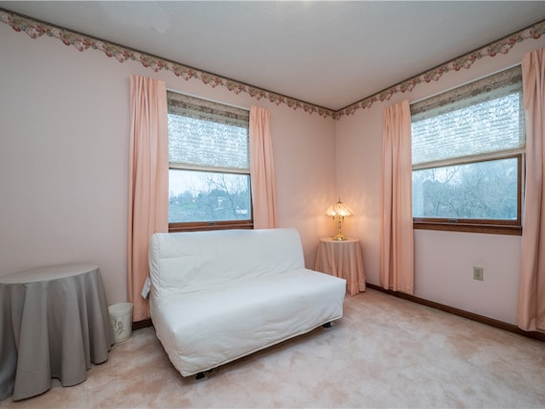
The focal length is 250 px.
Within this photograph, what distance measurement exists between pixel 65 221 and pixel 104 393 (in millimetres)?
1314

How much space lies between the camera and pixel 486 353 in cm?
179

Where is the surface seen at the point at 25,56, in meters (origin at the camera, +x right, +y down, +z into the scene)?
(-1.87, -1.12, 2.01)

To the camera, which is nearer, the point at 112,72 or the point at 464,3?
the point at 464,3

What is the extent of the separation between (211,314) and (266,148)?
1.96 metres

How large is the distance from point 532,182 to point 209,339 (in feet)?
8.72

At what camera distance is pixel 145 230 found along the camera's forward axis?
235 centimetres

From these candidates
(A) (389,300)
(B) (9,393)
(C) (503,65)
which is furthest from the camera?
(A) (389,300)

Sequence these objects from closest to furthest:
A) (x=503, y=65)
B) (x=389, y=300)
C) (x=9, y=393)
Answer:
(x=9, y=393), (x=503, y=65), (x=389, y=300)

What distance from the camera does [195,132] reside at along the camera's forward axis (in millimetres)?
2706

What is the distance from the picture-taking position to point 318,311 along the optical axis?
2.12m

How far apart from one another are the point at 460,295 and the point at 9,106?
4153 millimetres

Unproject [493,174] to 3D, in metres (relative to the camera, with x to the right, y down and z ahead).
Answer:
(2.02, -0.27, 2.21)

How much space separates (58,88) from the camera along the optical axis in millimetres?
2109

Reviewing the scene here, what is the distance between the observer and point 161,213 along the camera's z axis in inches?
95.6

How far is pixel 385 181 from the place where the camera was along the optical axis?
297 cm

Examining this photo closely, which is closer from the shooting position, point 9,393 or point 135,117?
point 9,393

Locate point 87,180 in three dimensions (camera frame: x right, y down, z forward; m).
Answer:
(-1.54, -0.20, 2.19)

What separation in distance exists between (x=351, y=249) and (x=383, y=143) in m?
1.36

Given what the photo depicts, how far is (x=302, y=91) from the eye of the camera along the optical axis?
124 inches

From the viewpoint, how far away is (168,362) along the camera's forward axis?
1.84 metres

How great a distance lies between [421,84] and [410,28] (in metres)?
0.88
